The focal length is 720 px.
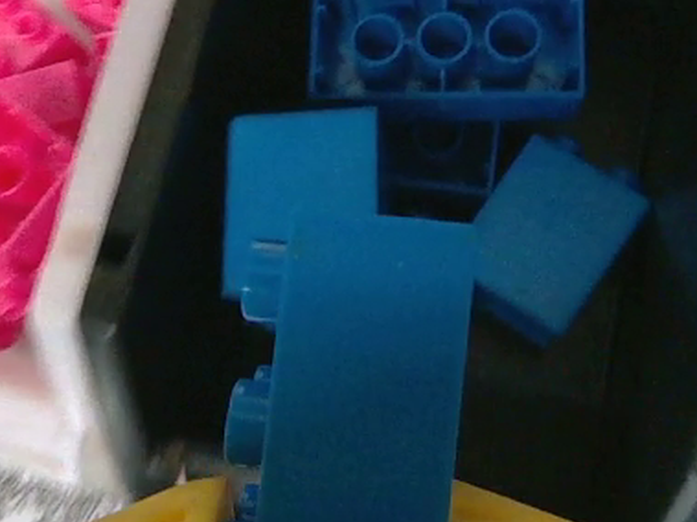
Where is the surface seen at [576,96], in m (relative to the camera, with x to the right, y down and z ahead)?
(0.051, -0.037, 0.162)

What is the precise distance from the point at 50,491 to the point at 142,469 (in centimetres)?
6.9

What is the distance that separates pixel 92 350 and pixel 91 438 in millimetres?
33

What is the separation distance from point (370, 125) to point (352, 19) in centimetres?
4.2

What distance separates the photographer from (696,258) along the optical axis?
0.135 m

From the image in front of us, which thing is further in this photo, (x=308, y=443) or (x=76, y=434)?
(x=76, y=434)

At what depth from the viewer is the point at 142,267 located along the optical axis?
5.46 inches

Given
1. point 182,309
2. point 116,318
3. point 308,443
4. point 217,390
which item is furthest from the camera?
point 217,390

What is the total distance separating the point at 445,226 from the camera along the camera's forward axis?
0.074 m

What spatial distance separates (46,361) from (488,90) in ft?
0.385

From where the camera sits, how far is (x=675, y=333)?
0.451 feet

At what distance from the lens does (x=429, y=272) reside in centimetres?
7.4

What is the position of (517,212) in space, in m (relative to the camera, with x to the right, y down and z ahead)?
(0.040, -0.012, 0.171)

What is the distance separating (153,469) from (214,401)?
0.024 m

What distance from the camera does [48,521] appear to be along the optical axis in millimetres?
209

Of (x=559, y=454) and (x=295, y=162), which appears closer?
(x=295, y=162)

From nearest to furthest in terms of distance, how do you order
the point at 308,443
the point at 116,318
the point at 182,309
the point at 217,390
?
the point at 308,443 < the point at 116,318 < the point at 182,309 < the point at 217,390

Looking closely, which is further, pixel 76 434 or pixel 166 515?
pixel 76 434

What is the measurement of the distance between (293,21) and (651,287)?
108mm

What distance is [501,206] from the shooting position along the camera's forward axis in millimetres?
172

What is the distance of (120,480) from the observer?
169 mm

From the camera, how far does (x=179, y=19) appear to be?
14.7 cm

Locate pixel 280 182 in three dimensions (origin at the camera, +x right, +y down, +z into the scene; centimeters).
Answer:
(-1.4, -1.6, 14.8)
